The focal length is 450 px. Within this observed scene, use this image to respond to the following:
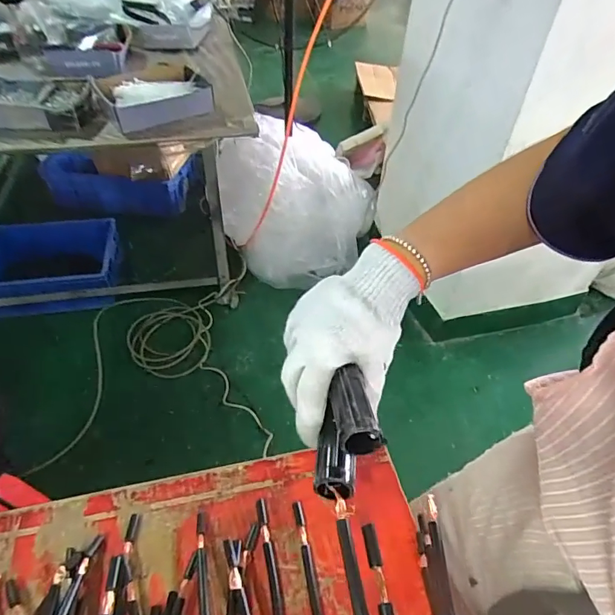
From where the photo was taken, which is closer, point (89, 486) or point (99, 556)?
point (99, 556)

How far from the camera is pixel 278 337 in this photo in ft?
5.239

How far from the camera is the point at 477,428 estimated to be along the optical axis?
1379 millimetres

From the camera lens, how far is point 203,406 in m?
1.389

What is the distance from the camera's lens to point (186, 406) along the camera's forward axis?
1.377m

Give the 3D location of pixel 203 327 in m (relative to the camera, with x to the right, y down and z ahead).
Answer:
(-0.366, 0.069, 1.601)

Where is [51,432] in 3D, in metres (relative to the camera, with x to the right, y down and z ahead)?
(-0.690, 0.336, 1.222)

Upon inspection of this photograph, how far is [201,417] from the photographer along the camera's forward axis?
1.378m

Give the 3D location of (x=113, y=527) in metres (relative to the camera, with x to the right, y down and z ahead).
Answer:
(-0.203, 0.229, 0.474)

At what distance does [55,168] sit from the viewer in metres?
1.874

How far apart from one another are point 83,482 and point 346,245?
118.6 cm

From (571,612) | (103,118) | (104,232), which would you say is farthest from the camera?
(104,232)

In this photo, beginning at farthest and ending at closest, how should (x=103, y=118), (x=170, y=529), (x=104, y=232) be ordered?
(x=104, y=232) → (x=103, y=118) → (x=170, y=529)

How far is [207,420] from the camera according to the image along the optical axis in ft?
4.511

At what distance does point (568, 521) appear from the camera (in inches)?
10.67

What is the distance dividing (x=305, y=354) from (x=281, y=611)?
267mm

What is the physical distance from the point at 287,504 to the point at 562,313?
5.171 ft

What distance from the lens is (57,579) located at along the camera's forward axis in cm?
40.3

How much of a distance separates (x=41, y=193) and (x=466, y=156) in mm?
1718

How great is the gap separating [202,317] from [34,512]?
1167mm

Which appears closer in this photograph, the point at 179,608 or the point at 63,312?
the point at 179,608

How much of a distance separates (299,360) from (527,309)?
154.3 cm
